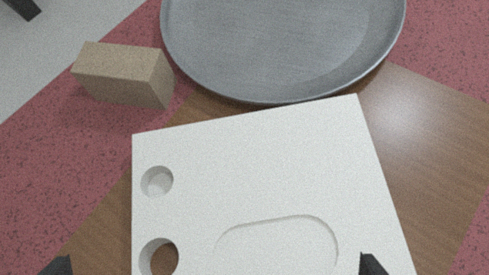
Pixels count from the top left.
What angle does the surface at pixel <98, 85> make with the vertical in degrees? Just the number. 0
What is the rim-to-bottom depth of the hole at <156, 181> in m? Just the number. 0.019
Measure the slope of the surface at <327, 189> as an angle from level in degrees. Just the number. 0
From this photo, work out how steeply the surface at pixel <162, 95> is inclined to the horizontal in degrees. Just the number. 90
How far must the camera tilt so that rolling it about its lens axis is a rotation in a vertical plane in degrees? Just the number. 64
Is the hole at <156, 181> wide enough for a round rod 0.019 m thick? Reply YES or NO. YES
